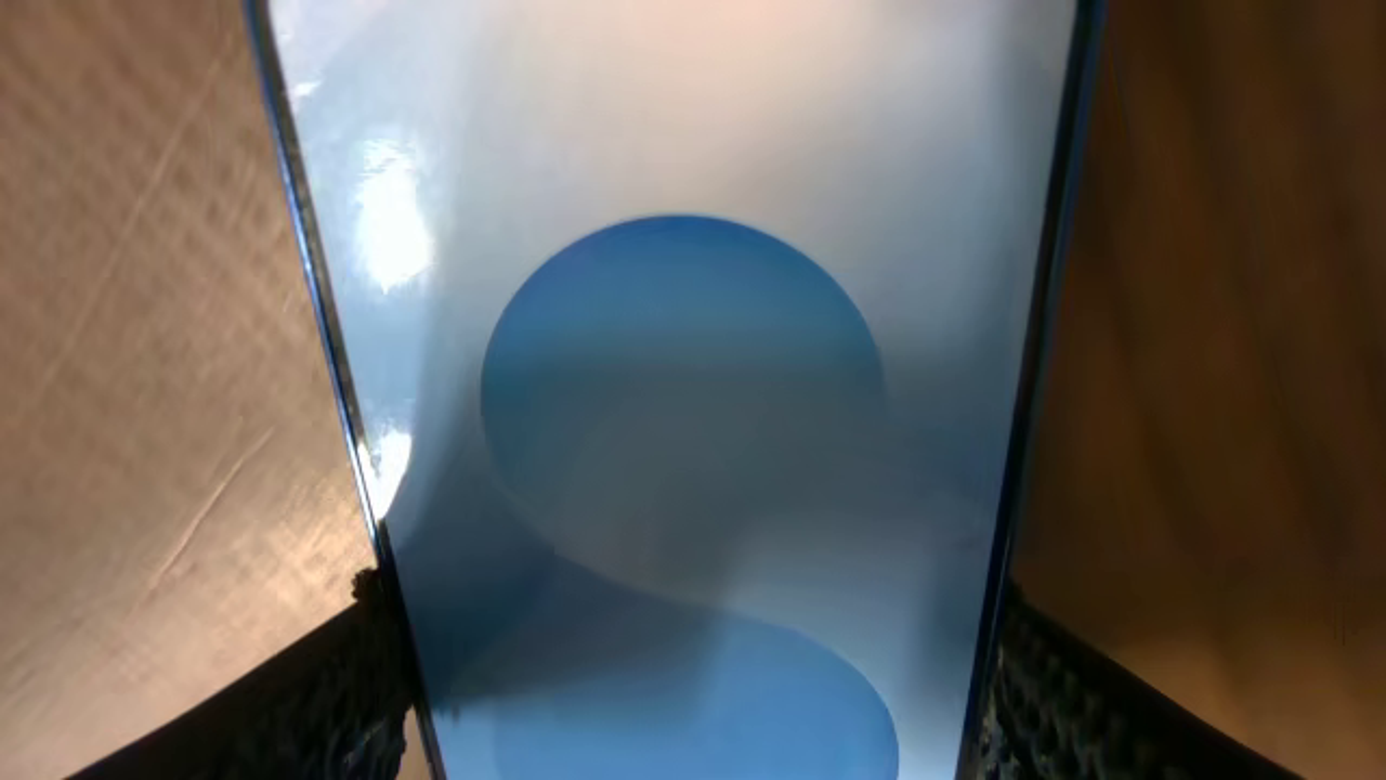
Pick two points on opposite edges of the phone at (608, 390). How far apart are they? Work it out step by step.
True size ≈ 7.8 cm
Opposite edges: (336, 390), (1034, 390)
Size in the image = 1034 − 336 = 698 px
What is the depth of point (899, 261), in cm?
7.3
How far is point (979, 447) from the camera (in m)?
0.080
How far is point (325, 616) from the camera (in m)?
0.098
